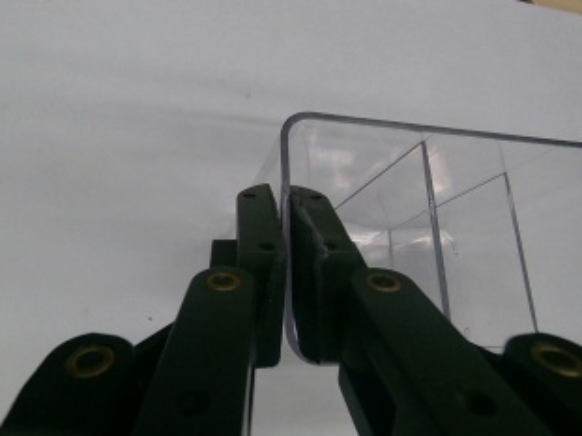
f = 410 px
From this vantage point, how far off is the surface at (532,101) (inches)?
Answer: 11.9 in
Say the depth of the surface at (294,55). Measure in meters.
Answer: 0.242 m
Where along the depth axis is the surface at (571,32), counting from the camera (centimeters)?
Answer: 33.0 cm
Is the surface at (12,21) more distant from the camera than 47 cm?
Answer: nope
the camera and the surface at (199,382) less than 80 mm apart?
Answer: yep
